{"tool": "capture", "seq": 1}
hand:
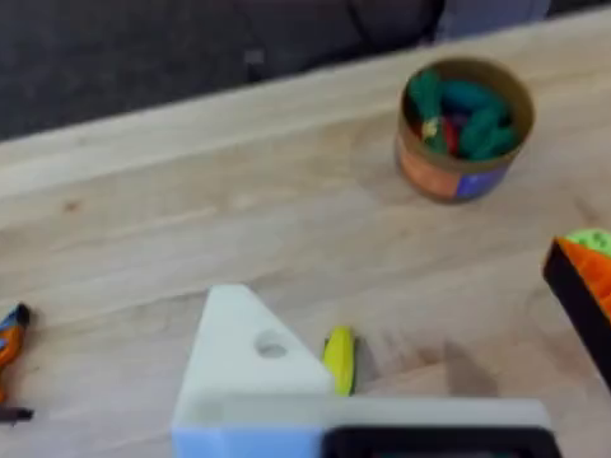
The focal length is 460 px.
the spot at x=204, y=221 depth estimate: 56.3 centimeters.
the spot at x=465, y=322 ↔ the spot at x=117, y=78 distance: 175.3 centimeters.
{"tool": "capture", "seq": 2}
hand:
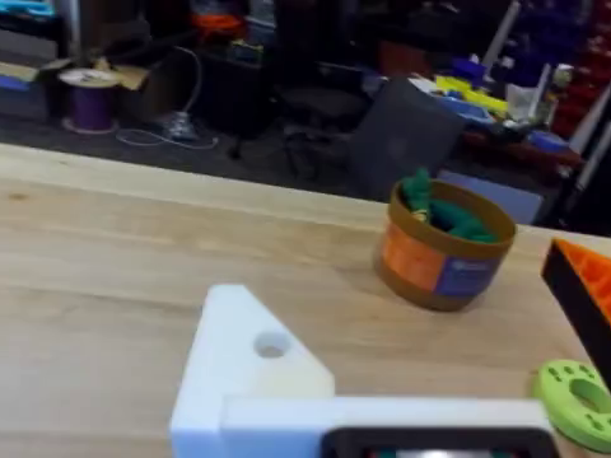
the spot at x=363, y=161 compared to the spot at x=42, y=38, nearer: The spot at x=363, y=161.
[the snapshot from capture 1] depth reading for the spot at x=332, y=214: 54.9 centimeters.
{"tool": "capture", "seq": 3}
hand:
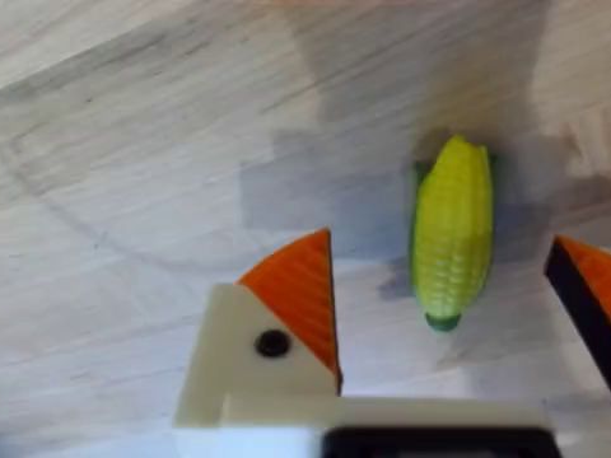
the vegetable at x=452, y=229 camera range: 18.4 centimeters.
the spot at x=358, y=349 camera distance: 26.9 centimeters.
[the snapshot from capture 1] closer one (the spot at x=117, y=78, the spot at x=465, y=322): The spot at x=465, y=322.
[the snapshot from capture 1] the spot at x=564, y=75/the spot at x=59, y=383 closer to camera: The spot at x=59, y=383.
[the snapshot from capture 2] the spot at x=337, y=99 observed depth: 283.6 centimeters.
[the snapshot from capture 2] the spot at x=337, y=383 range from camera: 38.5 centimeters.
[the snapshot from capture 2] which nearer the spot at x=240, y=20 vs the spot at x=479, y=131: The spot at x=479, y=131.
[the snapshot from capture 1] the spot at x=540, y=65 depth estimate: 61.0 centimeters.
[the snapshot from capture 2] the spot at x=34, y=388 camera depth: 33.3 centimeters.
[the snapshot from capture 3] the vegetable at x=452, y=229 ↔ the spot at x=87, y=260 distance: 18.4 centimeters.
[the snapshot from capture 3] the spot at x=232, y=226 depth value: 22.6 centimeters.
